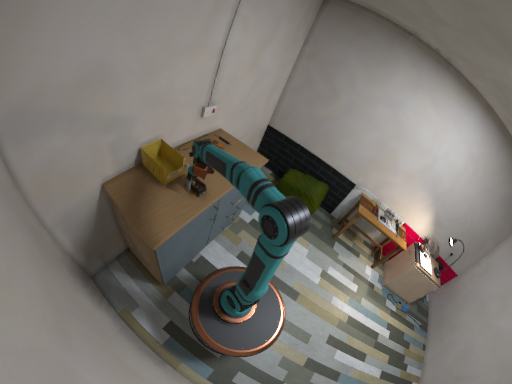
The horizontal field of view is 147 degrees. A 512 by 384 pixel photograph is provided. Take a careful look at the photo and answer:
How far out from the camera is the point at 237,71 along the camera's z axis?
1.26 m

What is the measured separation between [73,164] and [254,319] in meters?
1.27

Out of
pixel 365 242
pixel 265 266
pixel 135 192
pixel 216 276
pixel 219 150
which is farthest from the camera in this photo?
pixel 365 242

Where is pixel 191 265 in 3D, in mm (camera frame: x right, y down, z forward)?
(-542, 618, 1540)

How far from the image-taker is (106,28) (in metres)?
0.40

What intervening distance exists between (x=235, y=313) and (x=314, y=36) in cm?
248.0

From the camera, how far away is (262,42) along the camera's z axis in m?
1.22

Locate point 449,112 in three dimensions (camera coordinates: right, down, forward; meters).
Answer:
(1.921, -0.789, 1.194)

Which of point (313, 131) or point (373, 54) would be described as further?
point (313, 131)

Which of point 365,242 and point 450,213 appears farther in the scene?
point 365,242

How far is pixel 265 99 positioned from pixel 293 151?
0.78 metres

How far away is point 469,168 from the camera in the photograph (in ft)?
4.12

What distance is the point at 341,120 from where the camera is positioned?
76.24 inches

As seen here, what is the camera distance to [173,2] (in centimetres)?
52.9

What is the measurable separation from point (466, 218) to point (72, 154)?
353.8cm

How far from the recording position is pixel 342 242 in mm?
2295

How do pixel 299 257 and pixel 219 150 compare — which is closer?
pixel 219 150

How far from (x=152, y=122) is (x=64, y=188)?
595 mm

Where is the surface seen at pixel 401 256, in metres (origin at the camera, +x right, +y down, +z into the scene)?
(1.867, 0.828, 1.992)

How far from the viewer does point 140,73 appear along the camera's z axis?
0.69 metres

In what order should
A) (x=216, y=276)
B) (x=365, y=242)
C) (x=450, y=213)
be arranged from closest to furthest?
(x=216, y=276)
(x=450, y=213)
(x=365, y=242)

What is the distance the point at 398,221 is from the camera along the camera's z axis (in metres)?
2.05

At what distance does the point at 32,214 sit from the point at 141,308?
1024 mm
